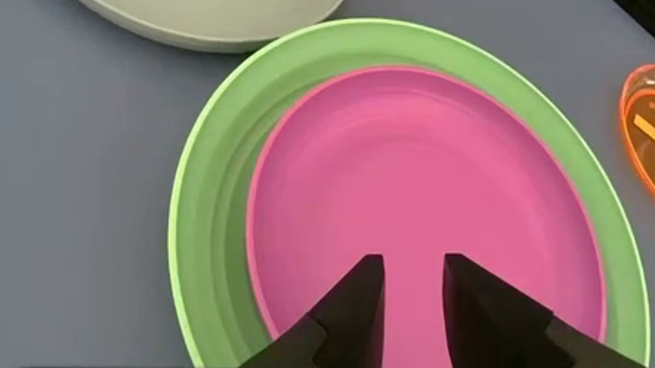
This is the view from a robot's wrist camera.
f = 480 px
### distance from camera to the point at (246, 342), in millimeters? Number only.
181

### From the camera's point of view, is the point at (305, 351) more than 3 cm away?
yes

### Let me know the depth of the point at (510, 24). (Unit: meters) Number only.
0.365

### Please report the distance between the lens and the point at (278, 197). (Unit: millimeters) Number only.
217

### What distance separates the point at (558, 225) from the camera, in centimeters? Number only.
26.3

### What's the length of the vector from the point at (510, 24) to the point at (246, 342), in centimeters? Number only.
31.3

